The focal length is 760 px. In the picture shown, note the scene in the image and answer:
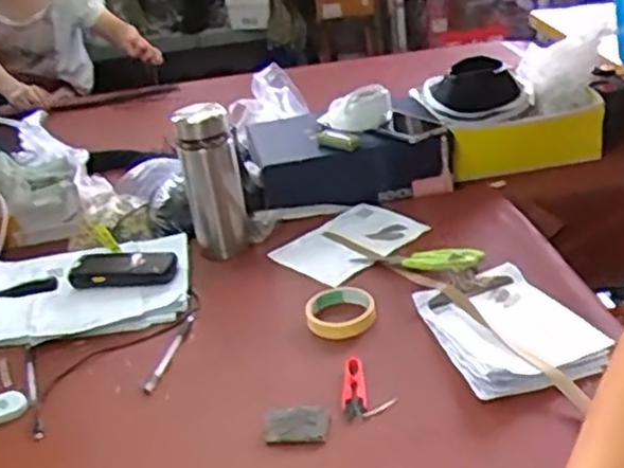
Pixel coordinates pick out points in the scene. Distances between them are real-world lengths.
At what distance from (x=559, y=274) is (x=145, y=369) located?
54.1 centimetres

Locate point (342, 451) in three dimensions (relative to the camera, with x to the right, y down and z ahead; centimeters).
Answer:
(3.1, 22.1, 77.4)

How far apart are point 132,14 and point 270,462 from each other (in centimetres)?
224.2

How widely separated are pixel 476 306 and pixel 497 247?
12.9cm

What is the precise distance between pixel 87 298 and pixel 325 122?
1.459ft

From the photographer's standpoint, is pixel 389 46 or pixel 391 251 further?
pixel 389 46

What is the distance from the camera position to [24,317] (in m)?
1.04

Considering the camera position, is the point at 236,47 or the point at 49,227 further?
the point at 236,47

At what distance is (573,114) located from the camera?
1.23m

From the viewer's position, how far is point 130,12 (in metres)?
2.68

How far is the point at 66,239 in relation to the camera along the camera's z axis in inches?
49.66

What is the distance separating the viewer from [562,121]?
123.3 cm

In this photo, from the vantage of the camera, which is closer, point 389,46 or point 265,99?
point 265,99

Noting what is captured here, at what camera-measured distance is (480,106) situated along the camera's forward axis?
1.19m

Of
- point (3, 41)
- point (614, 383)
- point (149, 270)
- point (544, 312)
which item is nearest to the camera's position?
point (614, 383)

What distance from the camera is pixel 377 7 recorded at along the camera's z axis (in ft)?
8.18

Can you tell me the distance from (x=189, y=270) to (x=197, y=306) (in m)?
0.09

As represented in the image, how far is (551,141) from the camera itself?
124.0cm

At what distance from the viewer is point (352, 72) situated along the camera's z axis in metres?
2.05

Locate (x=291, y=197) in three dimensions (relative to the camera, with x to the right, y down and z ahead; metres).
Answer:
(-0.031, -0.057, 1.190)

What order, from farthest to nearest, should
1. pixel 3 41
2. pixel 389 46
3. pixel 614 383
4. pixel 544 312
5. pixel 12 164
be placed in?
1. pixel 389 46
2. pixel 3 41
3. pixel 12 164
4. pixel 544 312
5. pixel 614 383

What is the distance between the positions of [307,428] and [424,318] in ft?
0.72

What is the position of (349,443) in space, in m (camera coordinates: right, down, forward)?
(0.038, 0.215, 0.781)
